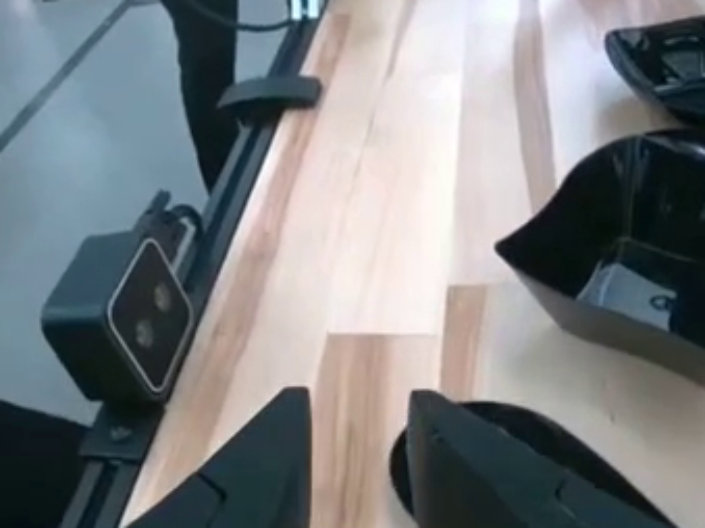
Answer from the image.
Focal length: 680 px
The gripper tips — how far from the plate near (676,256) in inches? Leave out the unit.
7.8
